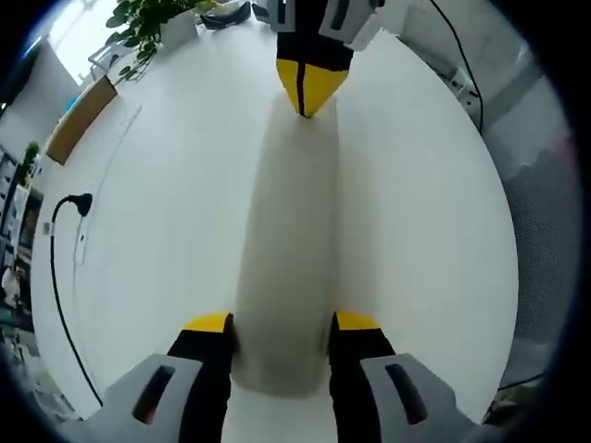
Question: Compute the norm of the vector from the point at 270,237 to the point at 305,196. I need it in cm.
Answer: 3.7cm

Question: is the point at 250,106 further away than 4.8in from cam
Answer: yes

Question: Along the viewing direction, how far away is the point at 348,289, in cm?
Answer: 12.5cm

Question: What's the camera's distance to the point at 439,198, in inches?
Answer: 5.7in

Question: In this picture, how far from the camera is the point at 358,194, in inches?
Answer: 5.8in

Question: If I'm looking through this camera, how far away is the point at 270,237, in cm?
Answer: 12.6cm

